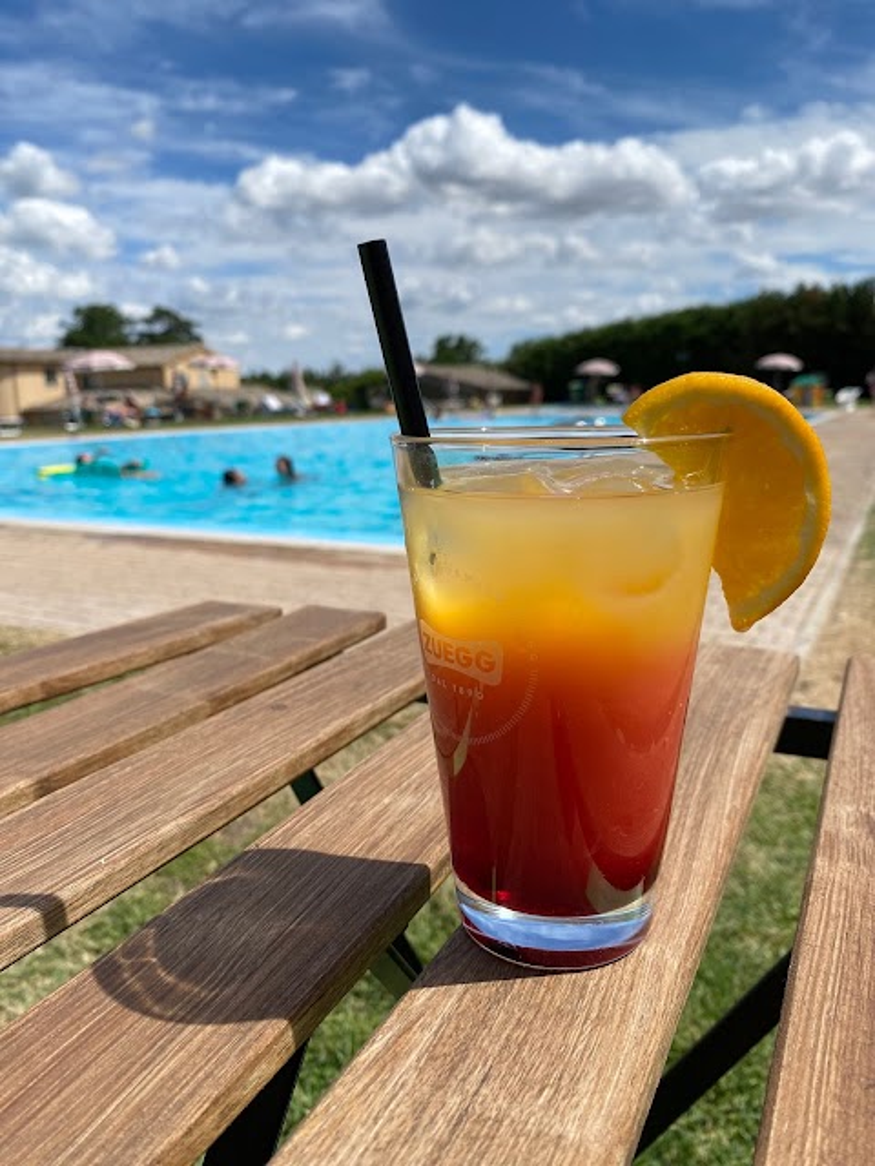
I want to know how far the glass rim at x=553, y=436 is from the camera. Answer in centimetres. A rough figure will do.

~35 cm

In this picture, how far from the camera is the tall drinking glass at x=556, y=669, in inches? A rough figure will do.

~15 in

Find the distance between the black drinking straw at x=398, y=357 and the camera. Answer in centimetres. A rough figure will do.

~41 cm

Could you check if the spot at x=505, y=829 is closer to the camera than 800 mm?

yes

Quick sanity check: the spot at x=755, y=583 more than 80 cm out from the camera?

no

